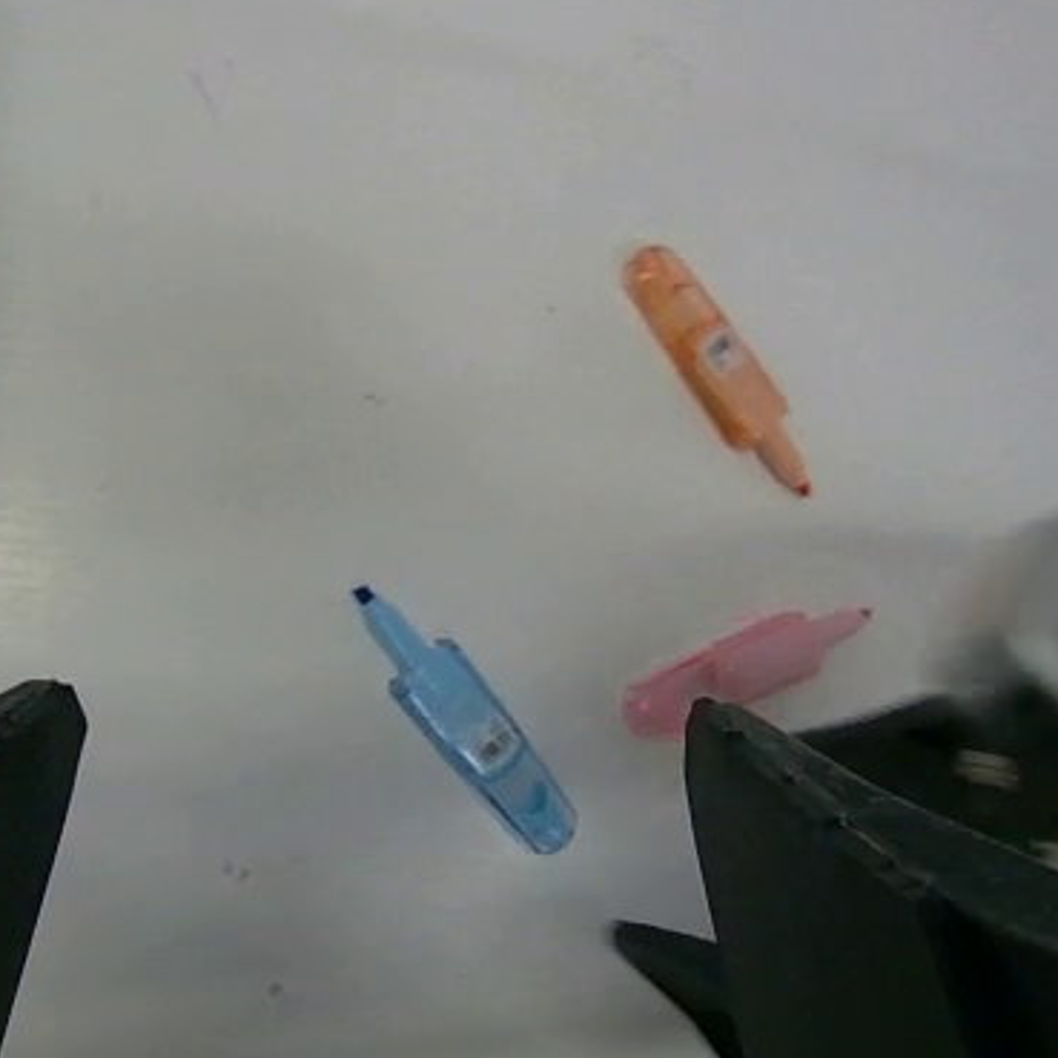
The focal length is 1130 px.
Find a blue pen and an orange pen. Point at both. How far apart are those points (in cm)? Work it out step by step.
Blue pen: pixel (437, 686), depth: about 37.2 cm
Orange pen: pixel (692, 328), depth: about 41.6 cm
Difference in the image plane: about 16.0 cm
Depth difference = 41.6 - 37.2 = 4.4 cm
Total distance = sqrt(difference in the image plane^2 + depth difference^2) = sqrt(16.0^2 + 4.4^2) = 16.6 cm
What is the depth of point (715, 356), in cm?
41.7
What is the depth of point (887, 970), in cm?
8.5
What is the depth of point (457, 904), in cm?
38.3
